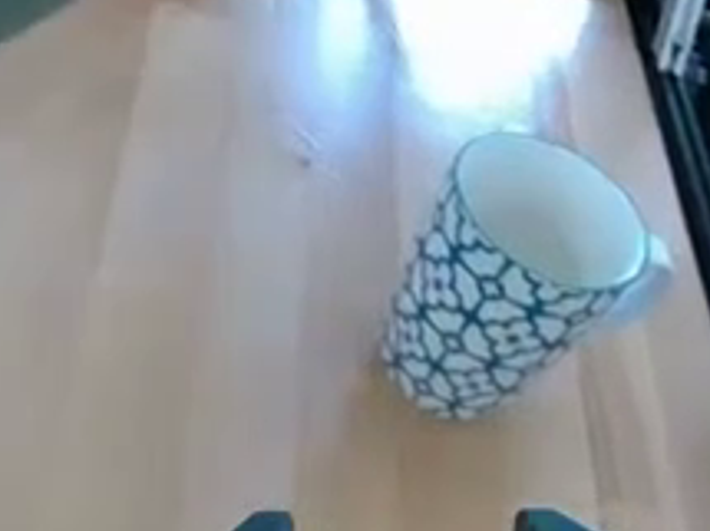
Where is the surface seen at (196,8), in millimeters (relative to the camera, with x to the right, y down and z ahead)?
(-92, -146, 622)

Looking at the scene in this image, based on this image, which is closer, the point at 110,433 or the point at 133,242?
the point at 110,433

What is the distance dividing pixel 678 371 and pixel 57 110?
1.123 feet

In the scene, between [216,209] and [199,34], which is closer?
[216,209]

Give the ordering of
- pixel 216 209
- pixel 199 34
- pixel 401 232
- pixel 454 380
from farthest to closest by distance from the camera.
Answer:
pixel 199 34 > pixel 401 232 > pixel 216 209 > pixel 454 380

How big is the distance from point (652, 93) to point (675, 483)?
334mm

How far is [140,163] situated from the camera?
0.518 m

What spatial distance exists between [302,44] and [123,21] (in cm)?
10.6

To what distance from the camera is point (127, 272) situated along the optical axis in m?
0.470

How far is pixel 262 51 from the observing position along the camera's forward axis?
24.25 inches

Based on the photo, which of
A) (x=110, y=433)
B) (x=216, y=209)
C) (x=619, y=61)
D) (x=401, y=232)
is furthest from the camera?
(x=619, y=61)

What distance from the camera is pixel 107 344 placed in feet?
1.438

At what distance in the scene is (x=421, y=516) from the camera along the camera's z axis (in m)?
0.439

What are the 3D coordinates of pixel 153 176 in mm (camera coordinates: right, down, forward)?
(-97, -42, 514)

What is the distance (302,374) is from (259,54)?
0.223 meters

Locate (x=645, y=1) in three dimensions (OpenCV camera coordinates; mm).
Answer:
(215, -194, 827)

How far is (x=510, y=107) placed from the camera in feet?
2.209

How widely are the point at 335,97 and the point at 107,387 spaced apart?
253mm

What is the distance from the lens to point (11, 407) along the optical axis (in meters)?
0.401

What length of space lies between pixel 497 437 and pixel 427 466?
0.044 metres

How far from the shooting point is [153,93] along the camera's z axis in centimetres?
55.6

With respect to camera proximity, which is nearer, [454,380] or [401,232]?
[454,380]

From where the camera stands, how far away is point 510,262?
0.402 metres
